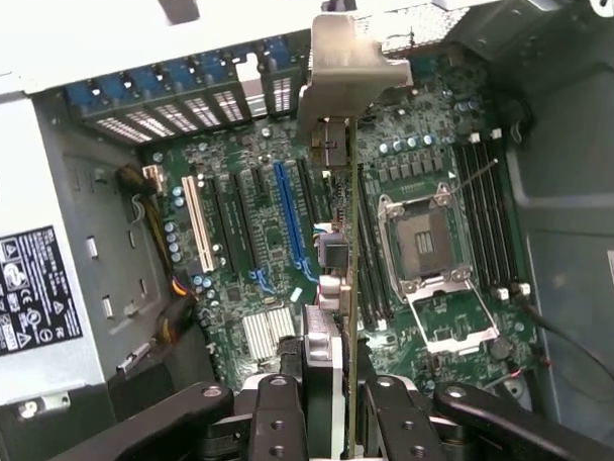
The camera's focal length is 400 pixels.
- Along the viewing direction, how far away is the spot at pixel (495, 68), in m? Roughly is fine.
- About 0.36 metres from the camera.
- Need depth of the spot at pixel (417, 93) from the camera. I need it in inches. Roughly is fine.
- Looks like 14 inches.
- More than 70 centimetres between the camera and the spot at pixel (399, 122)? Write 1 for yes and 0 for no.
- 0
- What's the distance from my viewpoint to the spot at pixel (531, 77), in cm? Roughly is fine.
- Roughly 31 centimetres from the viewpoint.
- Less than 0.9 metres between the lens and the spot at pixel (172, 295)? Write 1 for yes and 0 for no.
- 1
